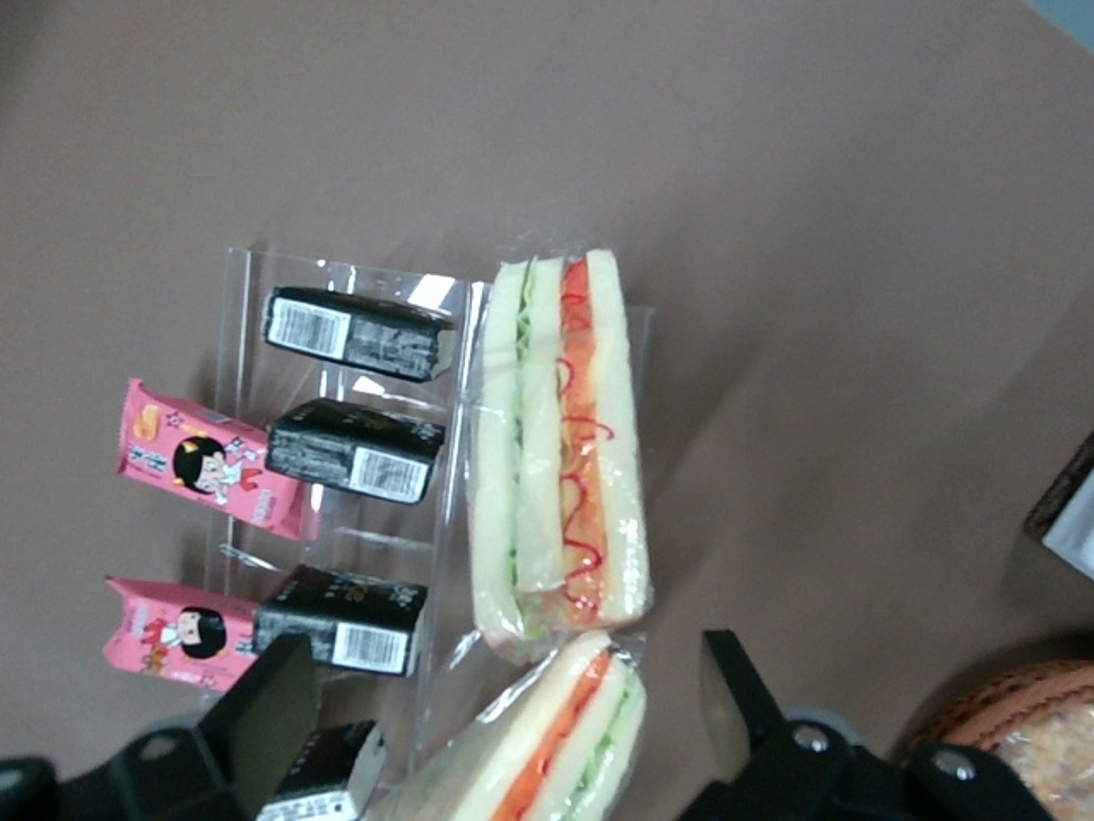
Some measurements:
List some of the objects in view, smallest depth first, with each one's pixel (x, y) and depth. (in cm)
- wrapped sandwich: [558, 519]; 19.4 cm
- wrapped sandwich: [561, 743]; 25.8 cm
- black snack package: [402, 341]; 28.2 cm
- black snack package: [329, 442]; 28.8 cm
- black snack package: [351, 620]; 30.3 cm
- black snack package: [337, 770]; 32.4 cm
- pink snack package: [187, 448]; 36.9 cm
- pink snack package: [176, 631]; 38.6 cm
- brown woven basket: [983, 717]; 39.9 cm
- clear plastic tray: [424, 543]; 43.9 cm

